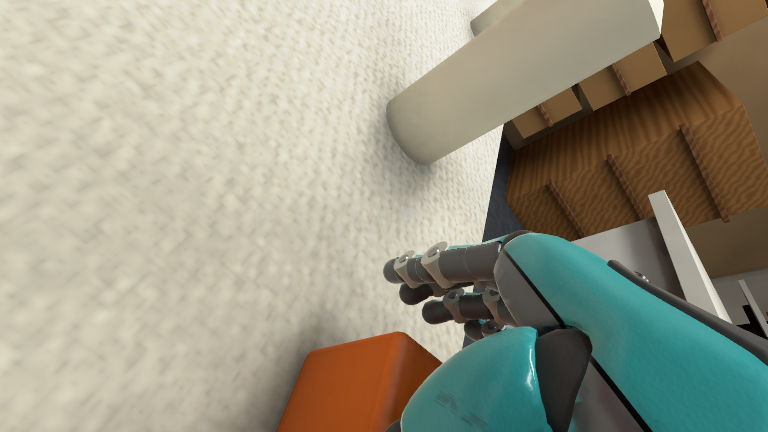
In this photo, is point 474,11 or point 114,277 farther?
point 474,11

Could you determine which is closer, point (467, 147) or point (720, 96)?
point (467, 147)

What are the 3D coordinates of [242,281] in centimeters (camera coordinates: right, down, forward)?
(-5.1, 2.4, 13.3)

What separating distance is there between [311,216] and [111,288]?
0.263 ft

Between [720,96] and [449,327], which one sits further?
[720,96]

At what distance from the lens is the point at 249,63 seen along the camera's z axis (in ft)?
0.571

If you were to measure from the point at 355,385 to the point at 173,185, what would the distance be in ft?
0.295

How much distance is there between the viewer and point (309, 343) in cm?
14.4

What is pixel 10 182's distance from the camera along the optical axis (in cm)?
9.6

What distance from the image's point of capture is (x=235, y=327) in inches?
4.93

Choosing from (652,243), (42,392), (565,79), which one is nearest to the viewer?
(42,392)

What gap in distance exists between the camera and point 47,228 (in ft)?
0.323

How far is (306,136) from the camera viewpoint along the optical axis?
185mm

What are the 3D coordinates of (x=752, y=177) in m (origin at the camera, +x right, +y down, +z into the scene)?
(1.950, -0.204, 1.955)

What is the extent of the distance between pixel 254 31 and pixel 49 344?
6.15 inches

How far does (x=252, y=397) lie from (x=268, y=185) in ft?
0.265

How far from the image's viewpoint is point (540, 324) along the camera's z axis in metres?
0.061

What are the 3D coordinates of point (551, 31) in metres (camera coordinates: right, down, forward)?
(0.082, -0.091, 0.182)

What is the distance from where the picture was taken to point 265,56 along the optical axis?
0.184m

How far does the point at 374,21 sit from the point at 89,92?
22.1cm

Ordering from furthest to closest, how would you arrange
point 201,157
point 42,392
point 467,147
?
point 467,147 → point 201,157 → point 42,392

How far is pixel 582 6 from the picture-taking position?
6.80 inches

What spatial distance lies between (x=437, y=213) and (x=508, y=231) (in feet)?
7.412
